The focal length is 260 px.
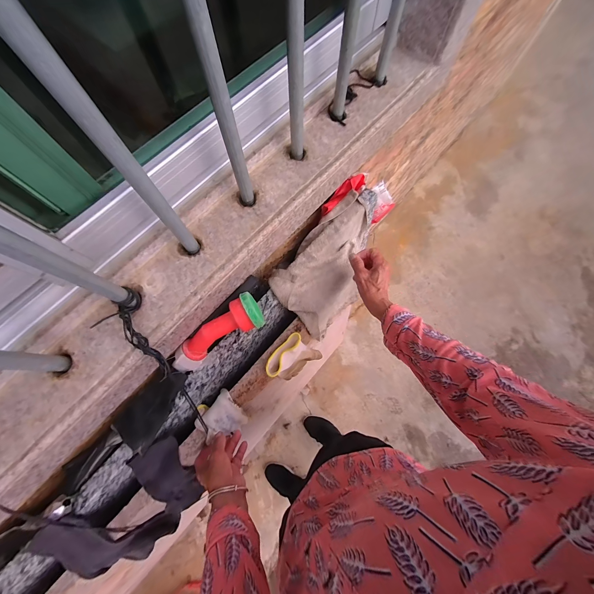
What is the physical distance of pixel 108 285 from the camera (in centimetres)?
31.5

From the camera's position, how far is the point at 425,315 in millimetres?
1281

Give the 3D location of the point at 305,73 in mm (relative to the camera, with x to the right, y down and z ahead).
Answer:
(13, -355, 412)

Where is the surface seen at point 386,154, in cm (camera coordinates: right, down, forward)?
(24.5, -39.1, 70.9)

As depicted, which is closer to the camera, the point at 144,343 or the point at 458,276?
the point at 144,343

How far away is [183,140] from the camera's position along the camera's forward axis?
338 millimetres

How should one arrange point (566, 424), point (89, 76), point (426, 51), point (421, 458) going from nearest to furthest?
1. point (566, 424)
2. point (426, 51)
3. point (89, 76)
4. point (421, 458)

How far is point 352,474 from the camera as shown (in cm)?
37.2

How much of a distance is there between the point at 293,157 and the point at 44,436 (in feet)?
1.749

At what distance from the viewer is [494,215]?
1.452m

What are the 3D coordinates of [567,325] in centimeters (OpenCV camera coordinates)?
(125.6, 13.2, 120.2)

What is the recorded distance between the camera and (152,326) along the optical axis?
36.1 centimetres

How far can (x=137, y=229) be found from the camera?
36.4 cm

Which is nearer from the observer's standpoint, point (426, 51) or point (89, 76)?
point (426, 51)

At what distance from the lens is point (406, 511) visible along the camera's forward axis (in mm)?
202

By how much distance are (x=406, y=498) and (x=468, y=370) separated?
0.190 meters

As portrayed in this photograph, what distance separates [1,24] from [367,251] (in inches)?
18.08

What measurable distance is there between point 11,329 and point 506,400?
585mm

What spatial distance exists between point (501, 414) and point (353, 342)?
0.945 m

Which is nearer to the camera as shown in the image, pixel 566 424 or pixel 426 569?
pixel 426 569

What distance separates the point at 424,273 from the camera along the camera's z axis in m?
1.336

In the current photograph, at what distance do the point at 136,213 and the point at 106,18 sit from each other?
536 millimetres

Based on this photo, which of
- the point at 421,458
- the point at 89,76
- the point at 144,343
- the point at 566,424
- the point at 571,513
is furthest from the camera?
the point at 421,458
